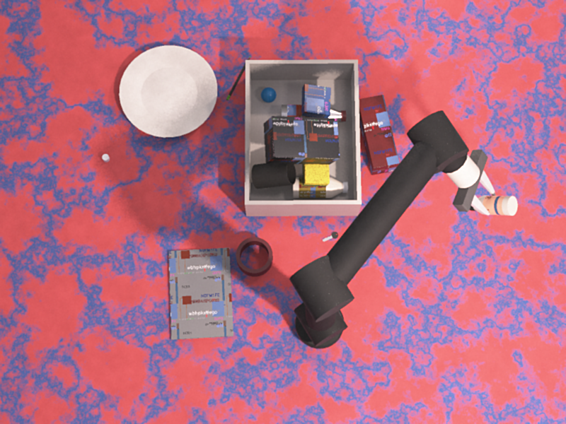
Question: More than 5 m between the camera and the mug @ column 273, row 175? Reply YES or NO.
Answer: NO

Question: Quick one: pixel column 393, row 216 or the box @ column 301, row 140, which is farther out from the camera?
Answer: box @ column 301, row 140

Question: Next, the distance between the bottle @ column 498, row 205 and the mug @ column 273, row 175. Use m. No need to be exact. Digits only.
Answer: 0.6

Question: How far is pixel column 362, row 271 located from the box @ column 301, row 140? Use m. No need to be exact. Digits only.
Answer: 0.4

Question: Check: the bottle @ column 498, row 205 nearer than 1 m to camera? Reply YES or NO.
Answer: NO

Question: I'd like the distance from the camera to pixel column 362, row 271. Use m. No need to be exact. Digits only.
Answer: 2.8

